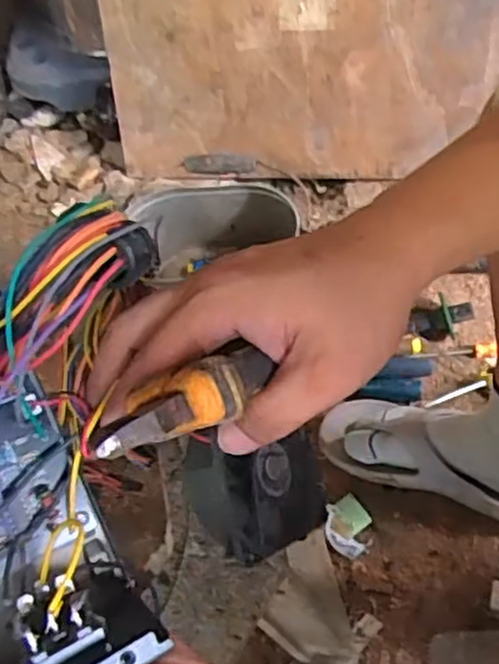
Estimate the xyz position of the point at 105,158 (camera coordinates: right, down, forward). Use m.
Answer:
(-0.239, -0.296, 1.210)

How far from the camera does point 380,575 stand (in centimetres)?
78.8

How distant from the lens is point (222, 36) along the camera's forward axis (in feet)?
3.282

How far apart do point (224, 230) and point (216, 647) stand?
661mm

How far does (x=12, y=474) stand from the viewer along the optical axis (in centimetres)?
28.2

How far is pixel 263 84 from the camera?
1.035 m

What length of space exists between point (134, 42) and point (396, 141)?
0.415 meters

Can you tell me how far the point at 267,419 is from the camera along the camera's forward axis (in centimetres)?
27.3

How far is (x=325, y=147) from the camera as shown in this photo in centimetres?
106.3

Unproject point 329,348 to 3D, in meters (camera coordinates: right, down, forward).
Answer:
(0.031, 0.006, 0.262)

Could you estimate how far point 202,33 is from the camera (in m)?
1.004

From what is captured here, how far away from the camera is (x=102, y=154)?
1218 mm

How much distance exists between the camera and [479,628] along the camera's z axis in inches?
28.76

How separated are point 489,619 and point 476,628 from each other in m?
0.019

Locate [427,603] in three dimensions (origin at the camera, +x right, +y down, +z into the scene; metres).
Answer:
(0.197, 0.297, 0.762)
